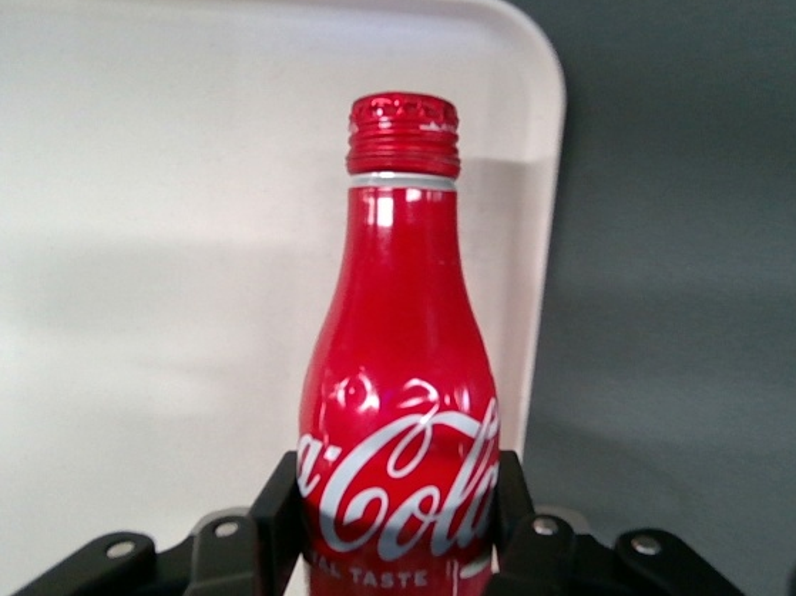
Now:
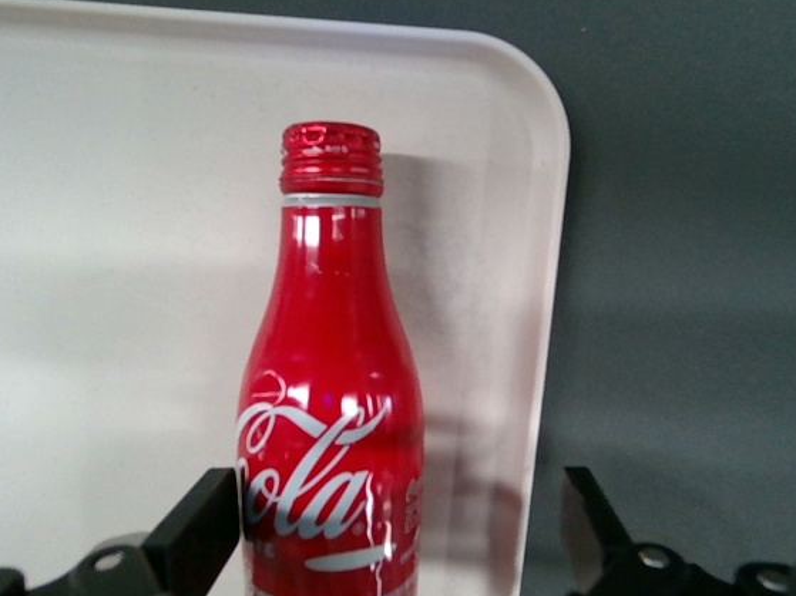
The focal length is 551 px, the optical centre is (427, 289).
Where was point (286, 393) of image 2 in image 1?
moved
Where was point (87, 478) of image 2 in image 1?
[122, 413]
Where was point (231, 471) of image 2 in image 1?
on the gripper
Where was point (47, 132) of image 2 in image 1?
[74, 92]
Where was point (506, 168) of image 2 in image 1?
[504, 124]
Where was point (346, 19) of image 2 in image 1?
out of view
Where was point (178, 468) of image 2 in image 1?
[204, 403]
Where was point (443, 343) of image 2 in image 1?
hidden
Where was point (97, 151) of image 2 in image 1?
[122, 109]
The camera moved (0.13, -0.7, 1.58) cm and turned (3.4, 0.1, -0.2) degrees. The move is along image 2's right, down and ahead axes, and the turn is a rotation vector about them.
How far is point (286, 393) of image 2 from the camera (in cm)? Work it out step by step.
In image 1: it moved, so can't triangulate
Estimated depth ≈ 13.2 cm
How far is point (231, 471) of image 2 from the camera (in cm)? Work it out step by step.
In image 1: it moves with the camera, so can't triangulate
Estimated depth ≈ 13.7 cm
